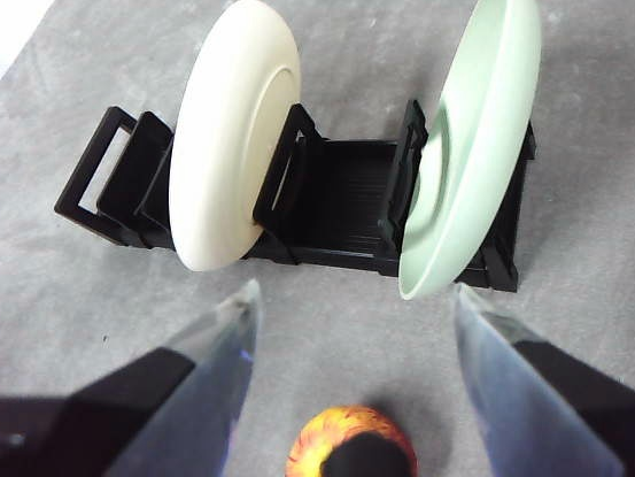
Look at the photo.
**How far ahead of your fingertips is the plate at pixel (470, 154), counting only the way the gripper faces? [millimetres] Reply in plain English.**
In the pointing direction, the distance still to close between the jaws and the plate at pixel (470, 154) is 98 mm.

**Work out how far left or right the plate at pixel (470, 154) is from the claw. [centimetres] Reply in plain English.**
To be in line with the plate at pixel (470, 154), the fingertips should slide 4.8 cm to the right.

